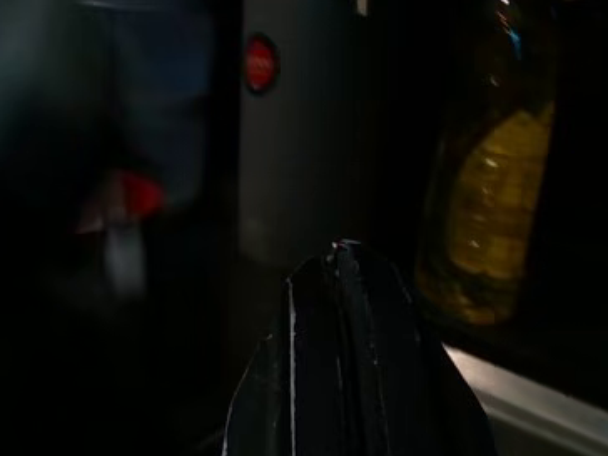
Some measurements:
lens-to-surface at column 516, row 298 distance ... 48.1 cm
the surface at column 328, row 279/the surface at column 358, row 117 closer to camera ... the surface at column 328, row 279
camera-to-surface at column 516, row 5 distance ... 43.0 cm
